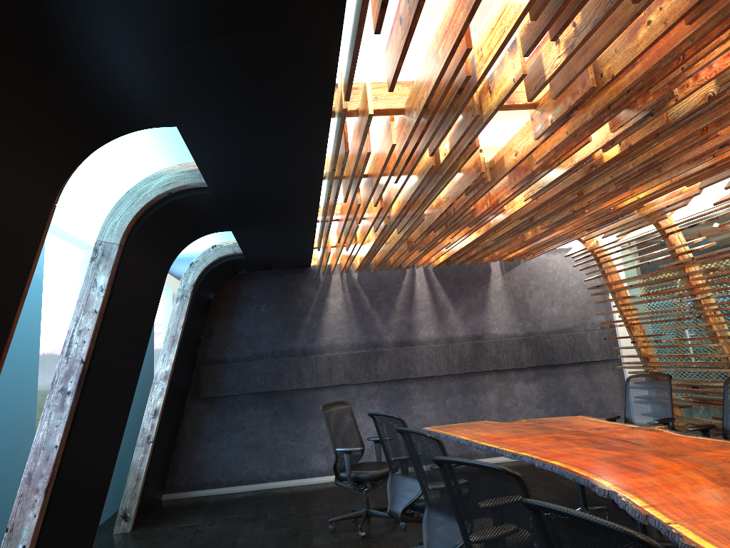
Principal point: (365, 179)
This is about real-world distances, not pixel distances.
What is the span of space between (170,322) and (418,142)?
5.18 meters

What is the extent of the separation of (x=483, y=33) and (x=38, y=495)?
13.5ft

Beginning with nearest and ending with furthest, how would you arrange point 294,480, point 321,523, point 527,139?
1. point 527,139
2. point 321,523
3. point 294,480

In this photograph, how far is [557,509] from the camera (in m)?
1.85

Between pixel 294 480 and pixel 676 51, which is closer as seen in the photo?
pixel 676 51

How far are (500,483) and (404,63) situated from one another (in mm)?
2612

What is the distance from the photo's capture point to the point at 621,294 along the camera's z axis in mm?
8383

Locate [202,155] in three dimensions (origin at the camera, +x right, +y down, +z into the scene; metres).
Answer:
(-1.06, -0.16, 4.07)

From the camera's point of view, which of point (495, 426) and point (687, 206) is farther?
point (687, 206)

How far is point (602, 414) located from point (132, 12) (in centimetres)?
944

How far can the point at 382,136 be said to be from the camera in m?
4.18

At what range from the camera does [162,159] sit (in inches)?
224

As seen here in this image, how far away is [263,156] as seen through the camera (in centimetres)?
419

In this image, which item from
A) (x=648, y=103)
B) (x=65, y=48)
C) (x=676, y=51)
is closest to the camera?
(x=65, y=48)

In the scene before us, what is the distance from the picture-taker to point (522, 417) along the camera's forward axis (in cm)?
942

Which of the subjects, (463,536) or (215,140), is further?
(215,140)

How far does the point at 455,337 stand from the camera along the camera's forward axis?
9643mm

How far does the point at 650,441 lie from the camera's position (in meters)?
5.14

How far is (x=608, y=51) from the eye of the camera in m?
3.11

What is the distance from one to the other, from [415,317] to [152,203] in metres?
5.73

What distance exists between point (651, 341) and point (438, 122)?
553cm

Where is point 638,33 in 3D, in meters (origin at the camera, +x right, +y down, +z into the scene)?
(1.24, -0.66, 2.84)

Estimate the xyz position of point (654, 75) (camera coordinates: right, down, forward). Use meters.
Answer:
(1.44, -0.52, 3.11)
